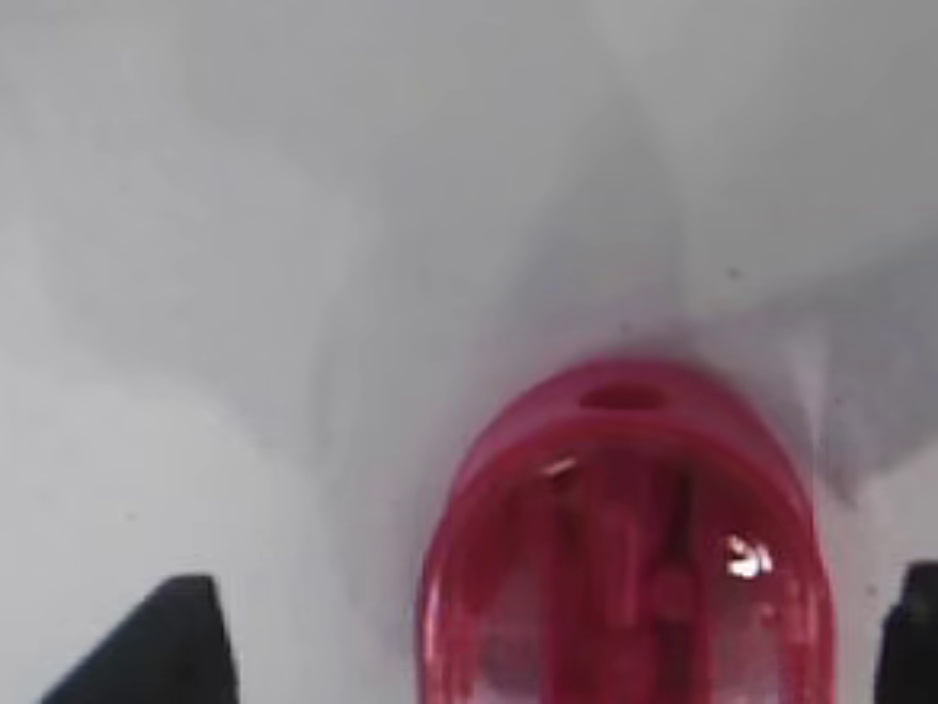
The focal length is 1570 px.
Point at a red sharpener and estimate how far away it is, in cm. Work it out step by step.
Location: (622, 593)
Edges: (420, 595), (830, 595)
Apparent span = 830 - 420 = 410 px
Real span: about 3.6 cm
Depth = focal length * real span / apparent span = 1570 * 3.6 / 410 = 13.8 cm
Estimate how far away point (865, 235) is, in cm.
14.1
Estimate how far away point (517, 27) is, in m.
0.139
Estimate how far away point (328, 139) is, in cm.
14.3
